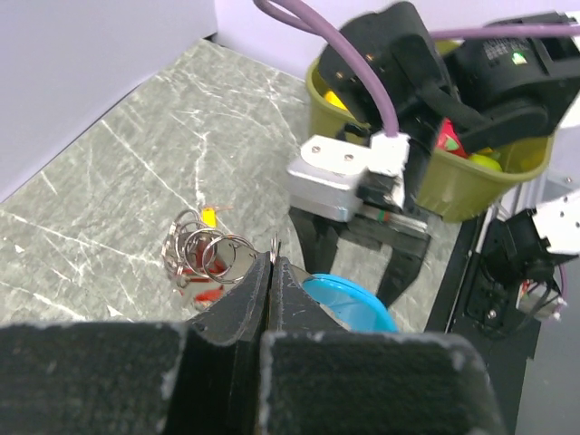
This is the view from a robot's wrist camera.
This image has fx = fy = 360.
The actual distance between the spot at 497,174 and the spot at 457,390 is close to 53.5 cm.
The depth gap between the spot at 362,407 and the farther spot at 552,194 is 65.5 cm.
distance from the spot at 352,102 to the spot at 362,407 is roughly 23.9 cm
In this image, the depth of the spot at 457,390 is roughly 3.0 cm.
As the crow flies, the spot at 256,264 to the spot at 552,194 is 76.8 cm.
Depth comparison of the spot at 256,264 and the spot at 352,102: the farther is the spot at 352,102.
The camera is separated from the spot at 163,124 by 70.8 cm.
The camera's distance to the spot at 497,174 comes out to 48.5 cm.
